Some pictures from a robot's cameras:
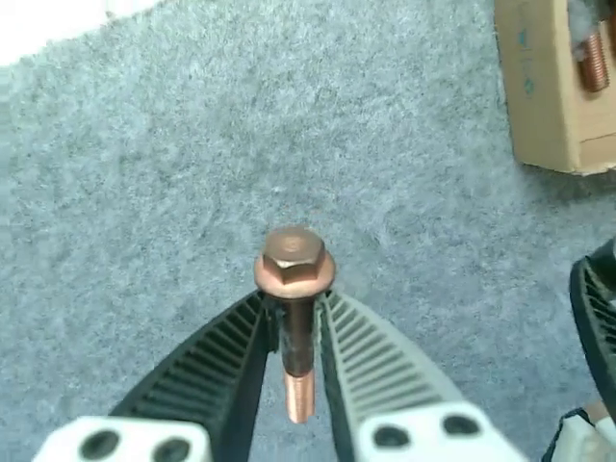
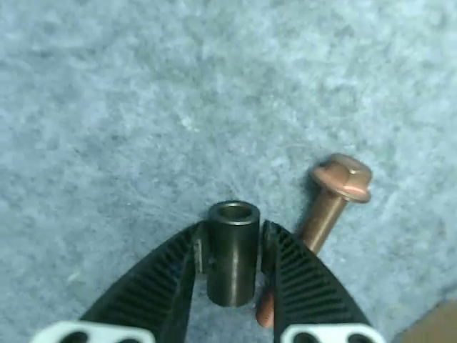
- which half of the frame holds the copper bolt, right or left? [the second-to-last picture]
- right
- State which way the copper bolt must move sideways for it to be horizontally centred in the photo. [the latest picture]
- left
